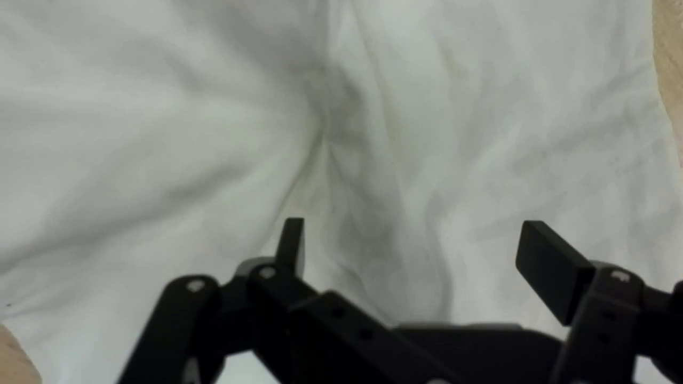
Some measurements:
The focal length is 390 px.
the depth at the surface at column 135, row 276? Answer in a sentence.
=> The surface at column 135, row 276 appears at a camera distance of 20.5 cm.
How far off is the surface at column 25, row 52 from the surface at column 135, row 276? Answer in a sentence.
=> As the crow flies, the surface at column 135, row 276 to the surface at column 25, row 52 is 11.9 cm.
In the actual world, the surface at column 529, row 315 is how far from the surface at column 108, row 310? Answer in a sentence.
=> The straight-line distance between the surface at column 529, row 315 and the surface at column 108, row 310 is 23.7 cm.
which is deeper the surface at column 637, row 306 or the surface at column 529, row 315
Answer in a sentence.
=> Between the surface at column 637, row 306 and the surface at column 529, row 315, the one lying at greater depth is the surface at column 529, row 315.
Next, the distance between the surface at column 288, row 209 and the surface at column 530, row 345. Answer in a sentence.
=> The vector from the surface at column 288, row 209 to the surface at column 530, row 345 has a length of 14.4 cm.
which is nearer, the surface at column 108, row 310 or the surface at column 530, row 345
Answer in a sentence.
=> Measured from the camera, the closer of the surface at column 108, row 310 and the surface at column 530, row 345 is the surface at column 530, row 345.
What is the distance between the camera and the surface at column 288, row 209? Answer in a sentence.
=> The depth at the surface at column 288, row 209 is 21.1 cm.
